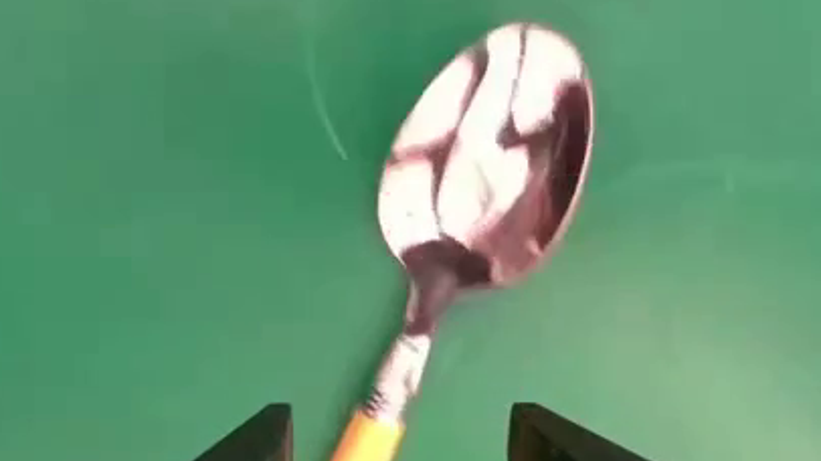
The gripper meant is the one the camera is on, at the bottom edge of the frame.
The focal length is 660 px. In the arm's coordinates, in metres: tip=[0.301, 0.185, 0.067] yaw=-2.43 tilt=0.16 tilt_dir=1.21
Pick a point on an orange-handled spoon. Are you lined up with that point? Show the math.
Orange-handled spoon: pixel (407, 350)
Going straight down, the gripper lands at: (431, 302)
Error right in the image ≈ -0.005 m
Error up in the image ≈ -0.015 m
Image right, in the arm's axes = (cos(yaw), sin(yaw)) = (cos(-2.43), sin(-2.43)) = (-0.757, -0.653)
Image up, in the arm's axes = (-sin(yaw), cos(yaw)) = (0.653, -0.757)
Move = error right × image right + error up × image up = -0.005 × (-0.757, -0.653) + (-0.015) × (0.653, -0.757) = (-0.006, 0.015) m
New position = tip + move = (0.301, 0.185) + (-0.006, 0.015) = (0.295, 0.200) m
Length of the move = √((-0.006)² + 0.015²) = 0.016 m
Lined up (within 0.02 m)? 0.016 < 0.02, so yes
